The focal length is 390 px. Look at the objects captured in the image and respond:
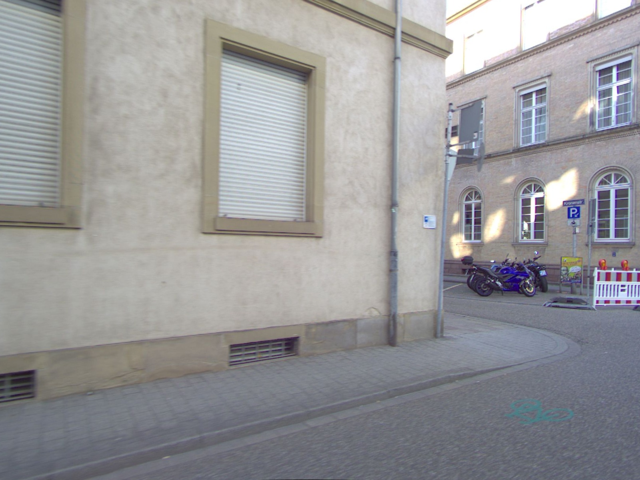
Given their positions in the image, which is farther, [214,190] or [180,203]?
[214,190]

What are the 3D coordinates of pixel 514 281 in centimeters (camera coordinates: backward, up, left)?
(-1335, -132, -650)

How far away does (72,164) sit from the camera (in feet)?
12.4

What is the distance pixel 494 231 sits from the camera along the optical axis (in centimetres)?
1917

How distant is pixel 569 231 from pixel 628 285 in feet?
10.4

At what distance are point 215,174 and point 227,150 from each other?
35 centimetres

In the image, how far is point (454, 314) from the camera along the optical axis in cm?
903

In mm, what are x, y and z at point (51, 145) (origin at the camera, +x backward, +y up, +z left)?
(-3714, 873, 2572)

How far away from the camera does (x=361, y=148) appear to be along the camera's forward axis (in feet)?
19.3

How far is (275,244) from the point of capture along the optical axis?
16.7ft

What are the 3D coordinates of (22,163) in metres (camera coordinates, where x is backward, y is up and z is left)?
(-3.71, 0.71, 2.86)

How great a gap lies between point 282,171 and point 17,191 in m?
2.94

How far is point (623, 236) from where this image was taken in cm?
1509

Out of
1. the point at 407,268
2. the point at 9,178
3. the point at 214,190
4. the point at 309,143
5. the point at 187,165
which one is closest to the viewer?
the point at 9,178

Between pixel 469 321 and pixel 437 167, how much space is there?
3326mm

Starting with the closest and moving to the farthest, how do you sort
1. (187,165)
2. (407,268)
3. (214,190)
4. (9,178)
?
1. (9,178)
2. (187,165)
3. (214,190)
4. (407,268)

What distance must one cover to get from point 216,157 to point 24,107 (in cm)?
194

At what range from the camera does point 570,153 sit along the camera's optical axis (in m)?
16.4

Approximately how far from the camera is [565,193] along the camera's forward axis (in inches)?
652

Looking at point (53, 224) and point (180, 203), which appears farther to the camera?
point (180, 203)

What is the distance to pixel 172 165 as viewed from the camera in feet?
14.2

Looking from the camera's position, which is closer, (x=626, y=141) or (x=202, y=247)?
(x=202, y=247)

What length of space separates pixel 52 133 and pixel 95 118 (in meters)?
0.41
